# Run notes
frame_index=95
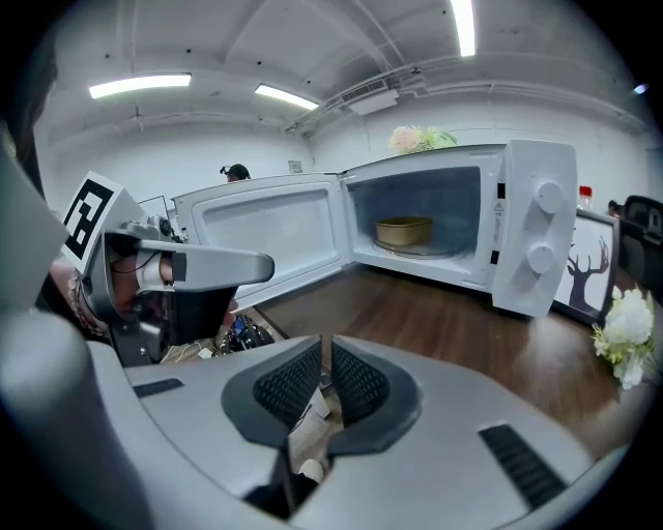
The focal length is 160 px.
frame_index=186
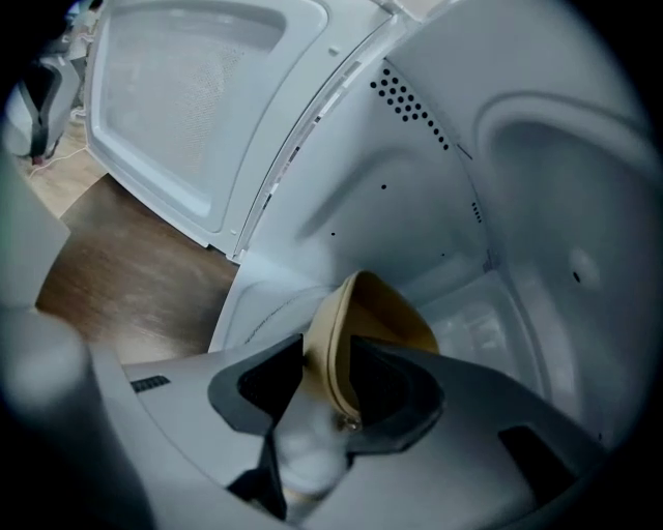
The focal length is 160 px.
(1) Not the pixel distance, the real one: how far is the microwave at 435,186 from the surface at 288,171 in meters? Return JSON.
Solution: {"value_m": 0.10}
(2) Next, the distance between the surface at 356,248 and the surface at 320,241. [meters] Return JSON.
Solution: {"value_m": 0.04}
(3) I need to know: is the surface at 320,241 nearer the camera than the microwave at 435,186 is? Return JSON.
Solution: {"value": false}
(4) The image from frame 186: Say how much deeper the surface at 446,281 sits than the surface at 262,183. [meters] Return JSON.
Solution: {"value_m": 0.07}
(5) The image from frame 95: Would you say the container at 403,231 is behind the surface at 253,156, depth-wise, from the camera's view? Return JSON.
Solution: {"value": false}
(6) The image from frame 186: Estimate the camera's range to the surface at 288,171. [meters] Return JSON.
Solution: {"value_m": 0.09}
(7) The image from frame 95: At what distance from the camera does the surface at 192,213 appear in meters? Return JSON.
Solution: {"value_m": 0.21}
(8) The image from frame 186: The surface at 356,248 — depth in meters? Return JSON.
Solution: {"value_m": 0.15}
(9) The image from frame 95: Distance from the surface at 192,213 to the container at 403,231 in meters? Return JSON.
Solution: {"value_m": 0.45}
